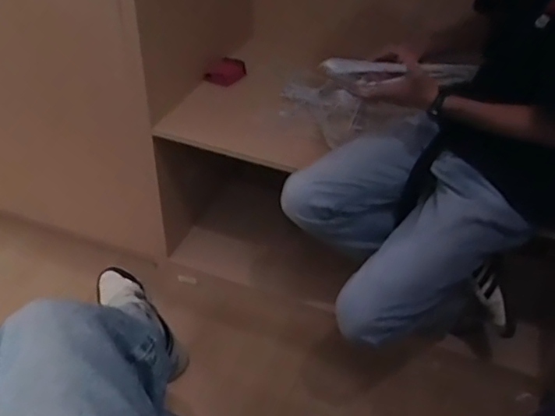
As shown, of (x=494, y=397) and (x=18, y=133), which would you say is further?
(x=18, y=133)

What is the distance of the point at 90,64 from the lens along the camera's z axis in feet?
4.21

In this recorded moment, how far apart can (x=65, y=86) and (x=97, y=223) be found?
524 mm

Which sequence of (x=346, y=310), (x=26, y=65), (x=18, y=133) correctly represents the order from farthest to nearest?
(x=18, y=133) → (x=26, y=65) → (x=346, y=310)

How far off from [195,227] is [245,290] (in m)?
0.24

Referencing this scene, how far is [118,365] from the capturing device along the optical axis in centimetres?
54.3

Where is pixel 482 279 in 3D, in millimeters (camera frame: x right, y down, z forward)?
(444, 155, 1204)

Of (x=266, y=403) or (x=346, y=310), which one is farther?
(x=266, y=403)

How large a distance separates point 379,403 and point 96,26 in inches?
42.26

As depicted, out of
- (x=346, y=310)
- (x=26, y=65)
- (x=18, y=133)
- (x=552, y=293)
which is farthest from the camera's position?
(x=18, y=133)

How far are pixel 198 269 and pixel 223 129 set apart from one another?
0.46 meters

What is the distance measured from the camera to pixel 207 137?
127.1 cm

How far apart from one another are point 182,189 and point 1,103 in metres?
0.53

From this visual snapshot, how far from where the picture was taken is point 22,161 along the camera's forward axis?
5.291 feet

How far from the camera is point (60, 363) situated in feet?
1.67

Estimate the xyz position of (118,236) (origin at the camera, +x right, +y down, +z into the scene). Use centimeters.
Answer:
(-50.8, 9.1, 177.0)

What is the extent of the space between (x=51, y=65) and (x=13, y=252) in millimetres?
621

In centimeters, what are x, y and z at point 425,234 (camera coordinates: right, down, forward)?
(26.4, 4.6, 98.8)

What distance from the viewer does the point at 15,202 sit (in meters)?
1.73

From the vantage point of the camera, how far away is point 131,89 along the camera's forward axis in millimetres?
1299

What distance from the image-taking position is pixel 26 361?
1.695 feet

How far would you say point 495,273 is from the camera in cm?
120.0

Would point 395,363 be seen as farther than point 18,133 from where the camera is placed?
No
